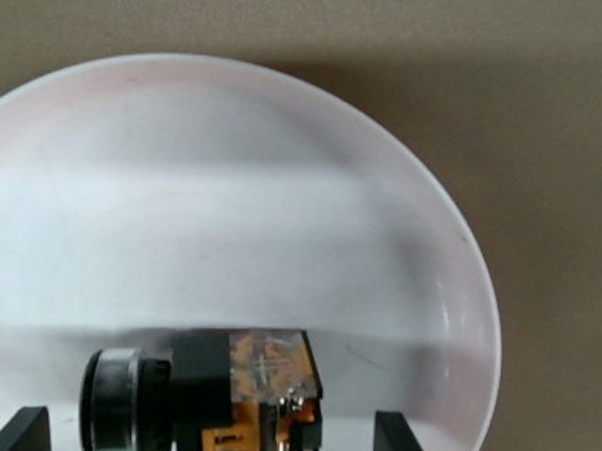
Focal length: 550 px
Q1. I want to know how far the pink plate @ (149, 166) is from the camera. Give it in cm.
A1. It's roughly 16.1 cm from the lens.

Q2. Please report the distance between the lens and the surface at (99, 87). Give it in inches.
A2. About 5.7 in from the camera.

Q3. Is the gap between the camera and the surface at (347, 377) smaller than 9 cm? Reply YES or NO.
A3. NO

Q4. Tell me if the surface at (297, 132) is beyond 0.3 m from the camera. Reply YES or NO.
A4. NO

